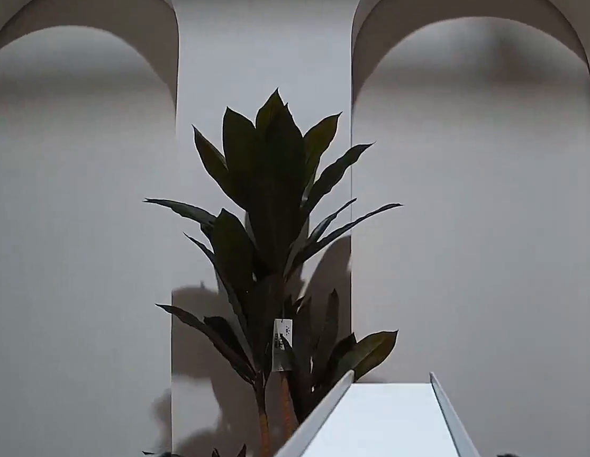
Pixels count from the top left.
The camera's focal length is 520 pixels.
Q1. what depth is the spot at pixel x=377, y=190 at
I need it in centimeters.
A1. 162.5 cm

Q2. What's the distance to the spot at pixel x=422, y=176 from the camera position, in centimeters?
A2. 161.9 cm

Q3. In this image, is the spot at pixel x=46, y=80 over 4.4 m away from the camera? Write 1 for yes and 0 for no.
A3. 0

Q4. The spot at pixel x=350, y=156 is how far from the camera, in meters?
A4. 1.226 m

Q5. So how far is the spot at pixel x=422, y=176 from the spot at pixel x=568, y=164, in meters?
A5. 0.475 m

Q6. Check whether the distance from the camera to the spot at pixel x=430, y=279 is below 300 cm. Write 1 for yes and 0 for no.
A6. 1

